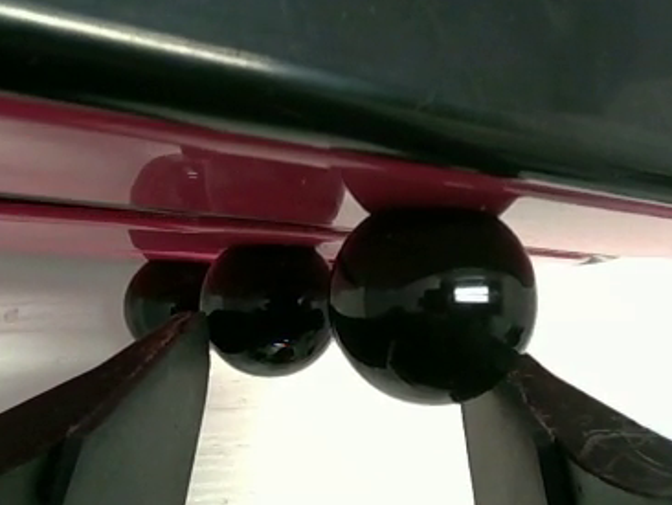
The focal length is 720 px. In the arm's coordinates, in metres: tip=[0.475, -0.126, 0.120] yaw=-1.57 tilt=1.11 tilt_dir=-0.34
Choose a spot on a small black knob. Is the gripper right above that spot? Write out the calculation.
Small black knob: pixel (434, 300)
Spot straight below the gripper: (319, 332)
Gap right in the picture ≈ -0.015 m (as if seen from straight overhead; perspective puts the point's pixel right of the landing spot)
Gap up in the picture ≈ 0.004 m
Picture right, in the arm's axes = (cos(yaw), sin(yaw)) = (cos(-1.57), sin(-1.57)) = (0.001, -1.000)
Picture up, in the arm's axes = (-sin(yaw), cos(yaw)) = (1.000, 0.001)
Move = gap right × picture right + gap up × picture up = -0.015 × (0.001, -1.000) + 0.004 × (1.000, 0.001) = (0.004, 0.015) m
Goal = tip + move = (0.475, -0.126) + (0.004, 0.015) = (0.479, -0.111) m
Length of the move = √(0.004² + 0.015²) = 0.016 m
Lined up (within 0.02 m)? 0.016 < 0.02, so yes
